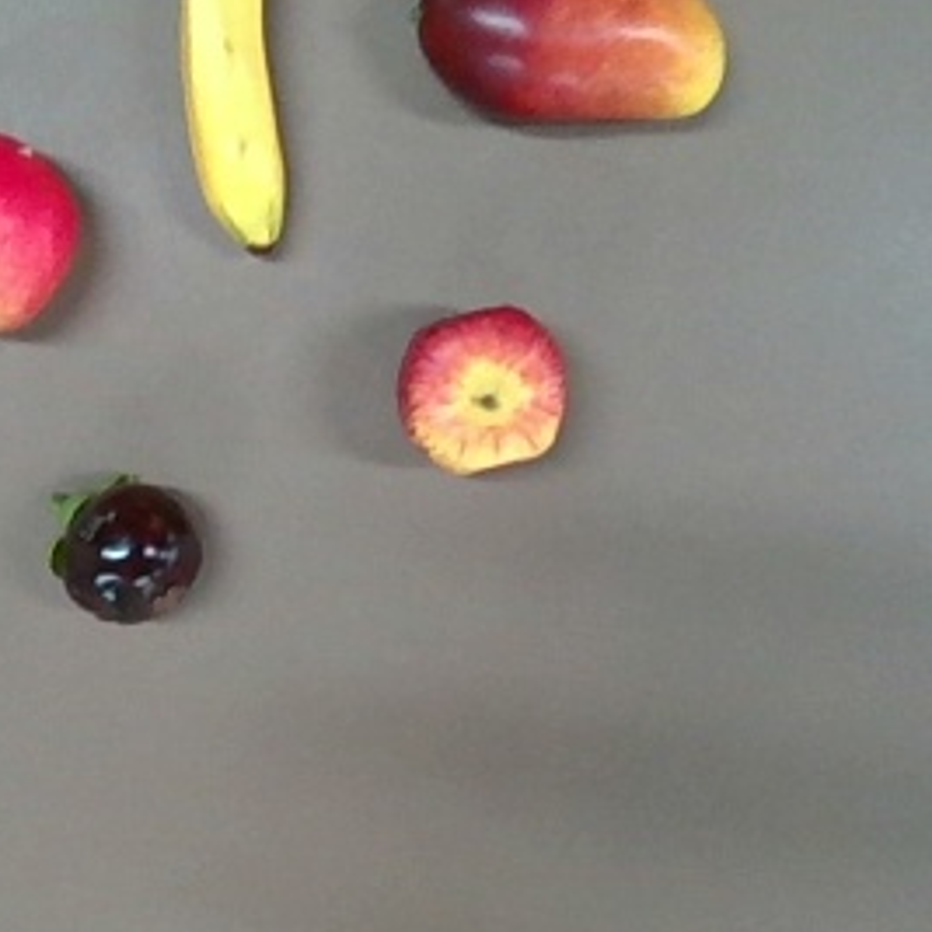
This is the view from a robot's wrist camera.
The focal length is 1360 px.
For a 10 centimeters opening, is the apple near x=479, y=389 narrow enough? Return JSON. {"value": true}
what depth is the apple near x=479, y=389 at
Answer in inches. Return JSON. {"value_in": 21.1}
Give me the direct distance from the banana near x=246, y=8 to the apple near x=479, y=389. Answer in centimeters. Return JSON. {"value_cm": 17.7}
